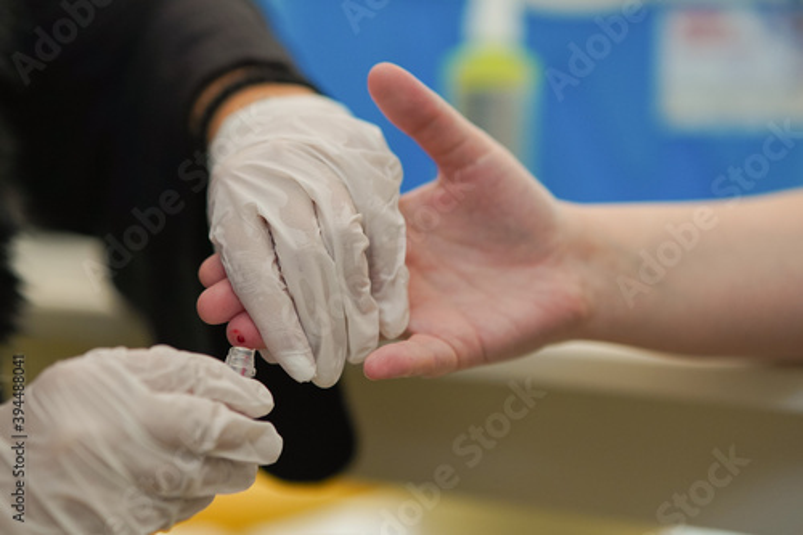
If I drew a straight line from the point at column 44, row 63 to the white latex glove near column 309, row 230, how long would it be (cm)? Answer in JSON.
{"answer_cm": 30.5}
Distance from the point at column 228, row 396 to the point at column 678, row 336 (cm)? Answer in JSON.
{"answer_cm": 27.4}
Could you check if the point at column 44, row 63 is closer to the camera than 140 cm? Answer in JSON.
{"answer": true}
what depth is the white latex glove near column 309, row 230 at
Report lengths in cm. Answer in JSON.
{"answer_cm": 53.3}
